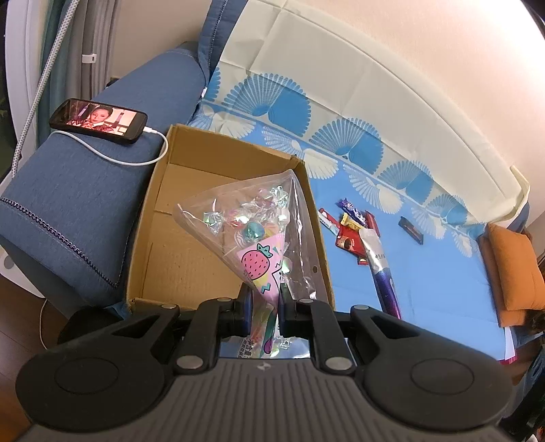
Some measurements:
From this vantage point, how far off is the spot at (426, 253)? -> Around 754 mm
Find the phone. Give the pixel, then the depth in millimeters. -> (99, 121), 296 mm
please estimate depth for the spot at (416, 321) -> Around 563 mm
